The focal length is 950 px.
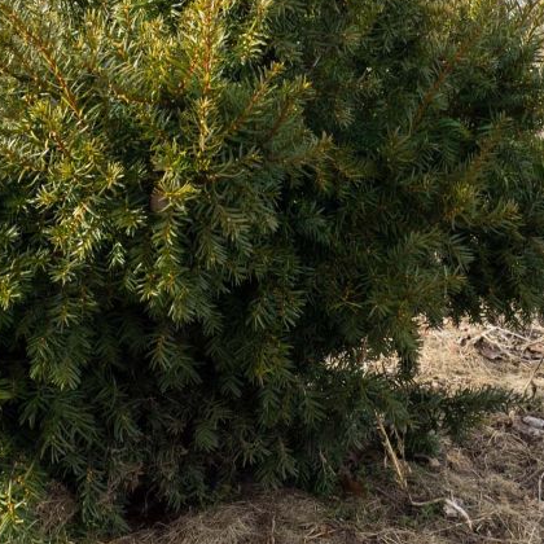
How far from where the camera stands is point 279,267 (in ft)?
8.30

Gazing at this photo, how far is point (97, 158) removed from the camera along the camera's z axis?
217 cm

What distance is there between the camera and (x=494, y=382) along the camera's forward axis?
15.0 ft

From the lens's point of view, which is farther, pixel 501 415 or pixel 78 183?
pixel 501 415

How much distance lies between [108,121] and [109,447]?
931 mm

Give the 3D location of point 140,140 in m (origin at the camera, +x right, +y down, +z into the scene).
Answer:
(-0.32, -0.32, 2.26)

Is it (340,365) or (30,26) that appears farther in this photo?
(340,365)

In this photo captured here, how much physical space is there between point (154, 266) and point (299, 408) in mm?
777

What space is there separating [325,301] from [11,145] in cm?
98

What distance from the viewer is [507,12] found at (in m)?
3.03

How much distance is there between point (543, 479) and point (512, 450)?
0.22 meters

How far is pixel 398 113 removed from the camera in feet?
8.83

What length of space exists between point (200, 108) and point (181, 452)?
44.5 inches

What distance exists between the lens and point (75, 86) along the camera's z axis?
218 cm

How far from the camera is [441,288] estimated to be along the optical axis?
2.62 metres

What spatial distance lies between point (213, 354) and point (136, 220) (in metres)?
0.55

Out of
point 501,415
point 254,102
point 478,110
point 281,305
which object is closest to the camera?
point 254,102

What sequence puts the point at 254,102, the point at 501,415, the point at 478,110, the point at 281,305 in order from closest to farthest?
the point at 254,102 < the point at 281,305 < the point at 478,110 < the point at 501,415

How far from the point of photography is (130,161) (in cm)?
227

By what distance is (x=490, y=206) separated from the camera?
2.91m

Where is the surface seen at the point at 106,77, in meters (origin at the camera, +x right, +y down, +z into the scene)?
(-0.39, -0.46, 2.18)

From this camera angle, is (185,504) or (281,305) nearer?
(281,305)

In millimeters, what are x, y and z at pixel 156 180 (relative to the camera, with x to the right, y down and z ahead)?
(-278, -219, 2262)
